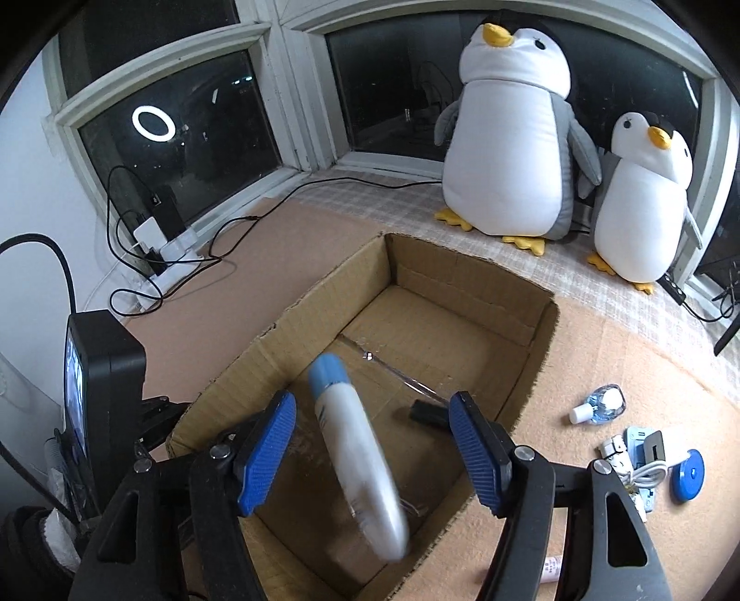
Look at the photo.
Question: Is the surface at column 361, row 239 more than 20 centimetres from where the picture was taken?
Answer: yes

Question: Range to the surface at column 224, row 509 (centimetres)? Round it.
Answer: I'd estimate 5 centimetres.

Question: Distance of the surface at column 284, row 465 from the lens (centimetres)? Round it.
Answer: 19 centimetres from the camera.

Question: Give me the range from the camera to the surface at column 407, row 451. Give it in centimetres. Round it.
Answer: I'd say 19 centimetres.

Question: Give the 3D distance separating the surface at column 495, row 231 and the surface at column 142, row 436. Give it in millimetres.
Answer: 401 millimetres or so.

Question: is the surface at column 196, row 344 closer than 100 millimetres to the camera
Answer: no

